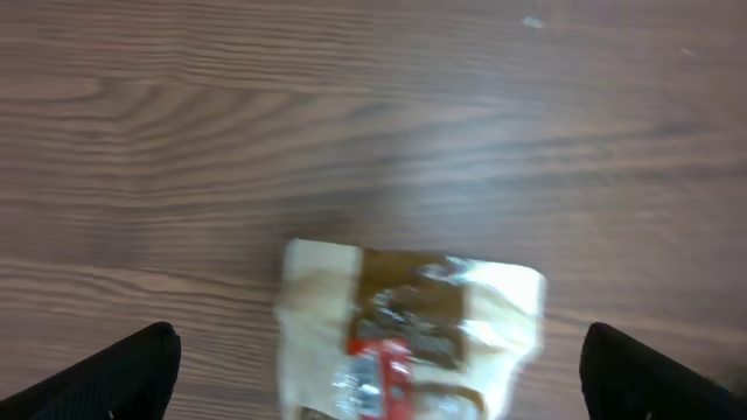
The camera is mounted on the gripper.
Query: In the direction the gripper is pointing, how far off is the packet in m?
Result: I'd say 0.092 meters.
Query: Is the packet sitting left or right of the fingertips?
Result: Pretty sure it's right.
